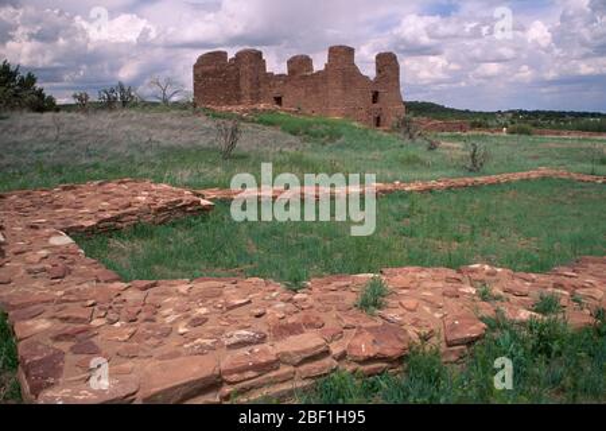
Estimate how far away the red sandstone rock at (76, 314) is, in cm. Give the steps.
Edge pixels: (55, 315), (91, 315)
Actual size: about 24.0 cm
Apparent size = 91 - 55 = 36 px
Focal length: about 480 px
Depth = focal length * actual size / apparent size = 480 * 24.0 / 36 = 320.0 cm
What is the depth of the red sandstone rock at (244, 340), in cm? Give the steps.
Edge pixels: (223, 342), (265, 333)
Actual size: about 26.2 cm
Apparent size = sqrt((265 - 223)^2 + (342 - 333)^2) = 43 px
Depth = focal length * actual size / apparent size = 480 * 26.2 / 43 = 292.5 cm
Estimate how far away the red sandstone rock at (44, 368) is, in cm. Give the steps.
Edge pixels: (36, 339), (36, 397)
Actual size: about 31.4 cm
Apparent size = 397 - 339 = 58 px
Depth = focal length * actual size / apparent size = 480 * 31.4 / 58 = 259.9 cm
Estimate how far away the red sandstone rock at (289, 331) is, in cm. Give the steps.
Edge pixels: (271, 333), (302, 325)
Actual size: about 20.6 cm
Apparent size = sqrt((302 - 271)^2 + (333 - 325)^2) = 32 px
Depth = focal length * actual size / apparent size = 480 * 20.6 / 32 = 309.0 cm
